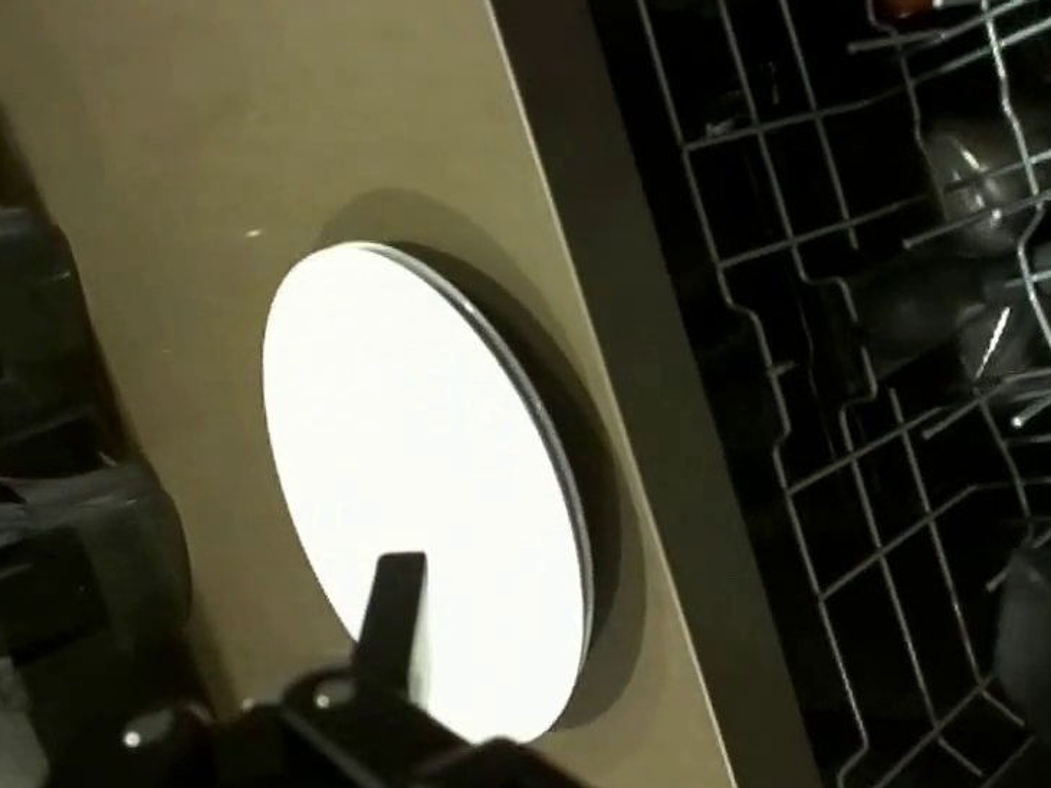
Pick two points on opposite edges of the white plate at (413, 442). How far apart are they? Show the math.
True span ≈ 19.4 cm
Edges: (316, 254), (543, 730)
Apparent span = √((543 - 316)² + (730 - 254)²) = 527 px
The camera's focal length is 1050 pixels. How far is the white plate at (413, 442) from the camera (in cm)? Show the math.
Distance = focal length · true span / apparent span = 1050 · 19.4 / 527 = 38.7 cm
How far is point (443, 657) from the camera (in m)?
0.440
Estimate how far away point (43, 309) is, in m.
0.691
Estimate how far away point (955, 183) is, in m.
0.557
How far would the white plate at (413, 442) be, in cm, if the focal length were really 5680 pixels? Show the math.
Distance = focal length · true span / apparent span = 5680 · 19.4 / 527 = 209.1 cm
